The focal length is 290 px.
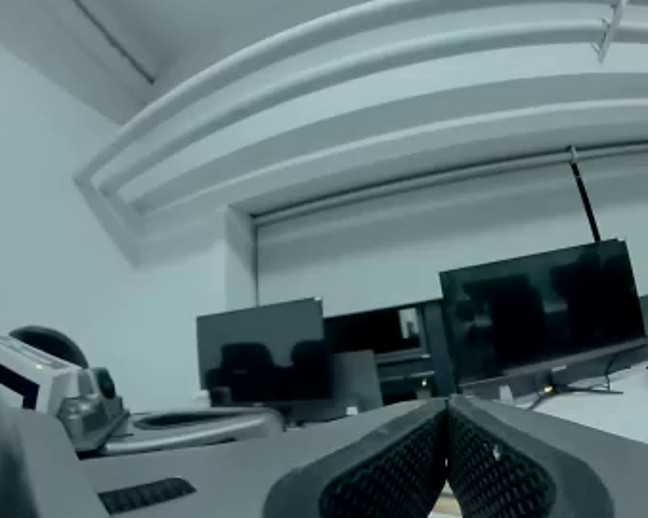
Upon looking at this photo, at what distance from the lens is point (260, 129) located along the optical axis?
4.601 ft

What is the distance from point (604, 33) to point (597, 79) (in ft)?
0.828

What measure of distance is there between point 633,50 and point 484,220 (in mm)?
1167

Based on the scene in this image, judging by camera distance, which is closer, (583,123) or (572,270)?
(572,270)

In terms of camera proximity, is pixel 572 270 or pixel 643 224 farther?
pixel 643 224

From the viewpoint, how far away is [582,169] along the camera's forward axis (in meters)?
0.951

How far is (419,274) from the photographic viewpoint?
123.4 centimetres

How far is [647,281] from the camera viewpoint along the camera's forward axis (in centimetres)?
72.0

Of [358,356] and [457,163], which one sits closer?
[358,356]

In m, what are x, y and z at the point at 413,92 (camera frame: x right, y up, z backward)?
(0.332, 0.715, -1.094)

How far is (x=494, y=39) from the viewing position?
29.92 inches

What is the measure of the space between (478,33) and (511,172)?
2.132ft

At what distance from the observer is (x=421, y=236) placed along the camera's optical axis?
126.6 cm

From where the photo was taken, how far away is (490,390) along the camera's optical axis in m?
0.765

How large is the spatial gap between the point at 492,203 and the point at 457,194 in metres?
0.171

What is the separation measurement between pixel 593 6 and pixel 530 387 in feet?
5.929

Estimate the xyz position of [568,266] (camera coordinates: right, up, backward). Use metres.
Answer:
(0.678, -0.022, -0.615)

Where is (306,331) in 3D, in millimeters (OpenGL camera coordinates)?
(-64, -243, -1005)

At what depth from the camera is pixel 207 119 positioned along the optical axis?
1.297 metres

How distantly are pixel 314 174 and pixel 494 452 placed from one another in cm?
137.3

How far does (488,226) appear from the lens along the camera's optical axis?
1126 mm
